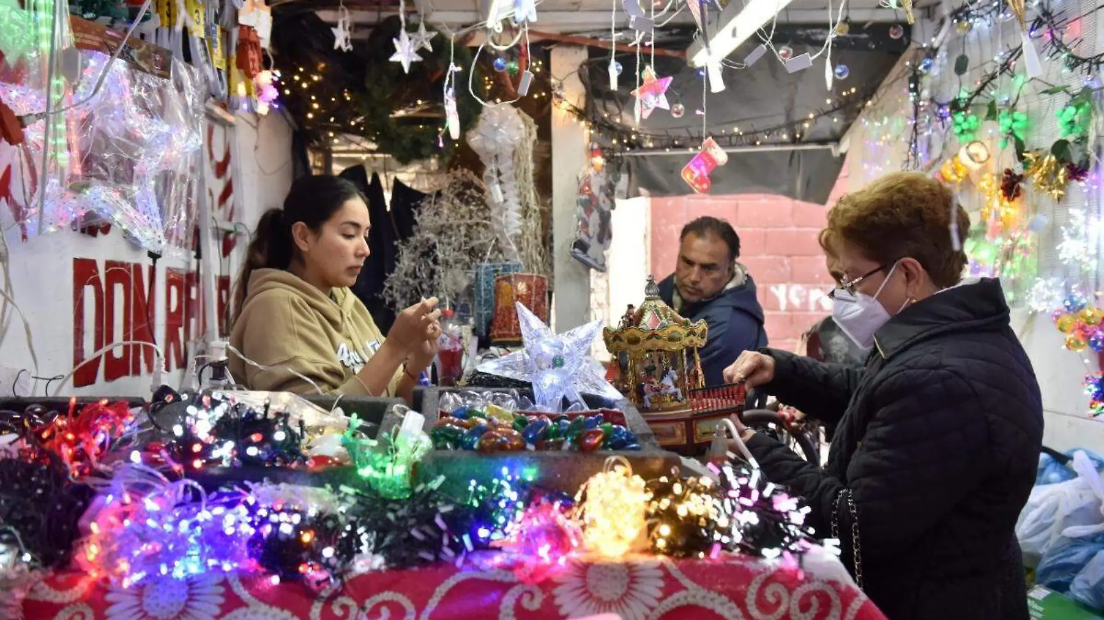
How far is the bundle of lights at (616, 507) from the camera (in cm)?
112.9
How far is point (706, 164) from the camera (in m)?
3.54
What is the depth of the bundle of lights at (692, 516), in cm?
113.8
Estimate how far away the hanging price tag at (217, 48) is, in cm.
267.4
